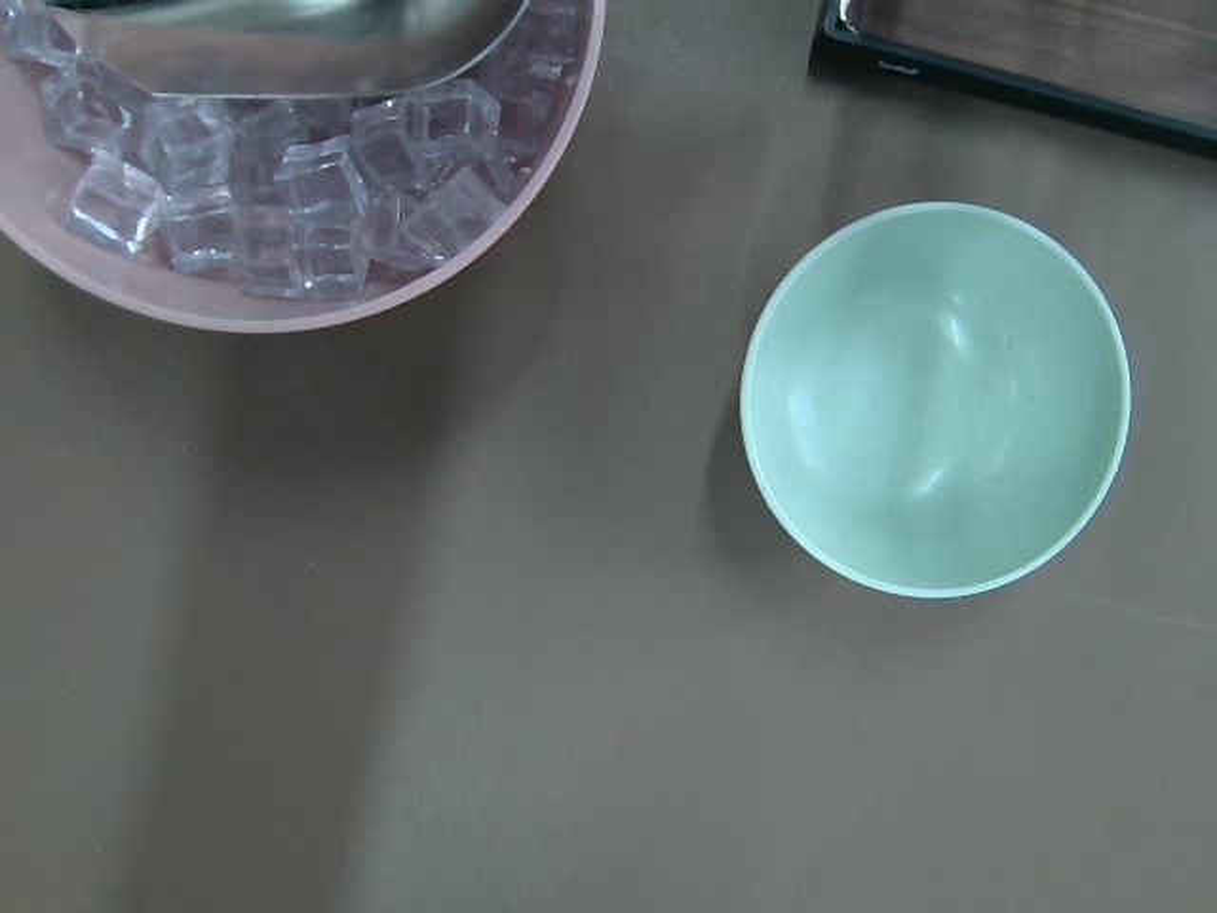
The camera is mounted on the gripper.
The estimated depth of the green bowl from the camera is 0.35m.
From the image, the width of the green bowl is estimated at 0.14m.
